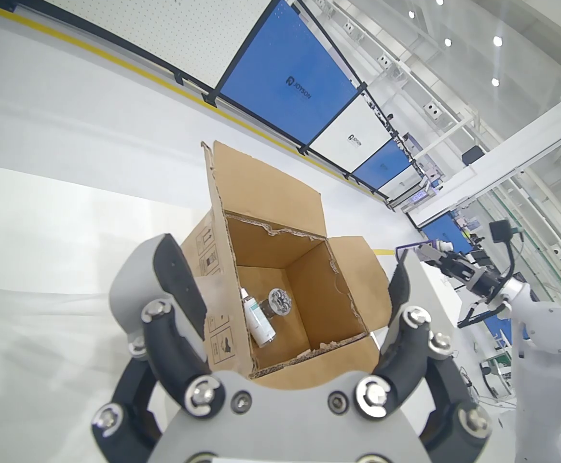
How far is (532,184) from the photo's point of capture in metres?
4.631

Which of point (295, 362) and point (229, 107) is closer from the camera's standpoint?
point (295, 362)

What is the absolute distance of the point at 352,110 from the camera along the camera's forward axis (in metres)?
2.944

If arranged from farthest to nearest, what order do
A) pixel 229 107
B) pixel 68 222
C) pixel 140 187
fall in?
pixel 229 107, pixel 140 187, pixel 68 222

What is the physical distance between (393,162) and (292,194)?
440.8 centimetres

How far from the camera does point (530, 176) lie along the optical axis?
4.593 metres

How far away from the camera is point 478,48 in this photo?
4.332m

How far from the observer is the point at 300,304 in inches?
22.15

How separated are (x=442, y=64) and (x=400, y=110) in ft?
4.629

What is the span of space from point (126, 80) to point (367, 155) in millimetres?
3357

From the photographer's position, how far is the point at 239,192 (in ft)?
1.256

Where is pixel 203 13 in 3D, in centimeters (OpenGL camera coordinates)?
(-56.8, 159.4, -167.1)

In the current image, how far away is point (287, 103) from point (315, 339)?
2.618 meters

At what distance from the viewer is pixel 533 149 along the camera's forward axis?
3.744 metres

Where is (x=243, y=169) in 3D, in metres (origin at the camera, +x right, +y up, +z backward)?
(-0.063, 0.107, -0.406)

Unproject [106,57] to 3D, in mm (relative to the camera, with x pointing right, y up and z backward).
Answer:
(-1207, 1207, -1583)

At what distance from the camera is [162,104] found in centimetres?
172.6

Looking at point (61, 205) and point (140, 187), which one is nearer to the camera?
point (61, 205)

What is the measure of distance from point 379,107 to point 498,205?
4.827 metres

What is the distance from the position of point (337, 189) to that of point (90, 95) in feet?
9.674

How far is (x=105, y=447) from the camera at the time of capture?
58 mm

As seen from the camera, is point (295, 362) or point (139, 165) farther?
point (139, 165)

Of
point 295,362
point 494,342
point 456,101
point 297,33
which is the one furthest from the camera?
point 456,101
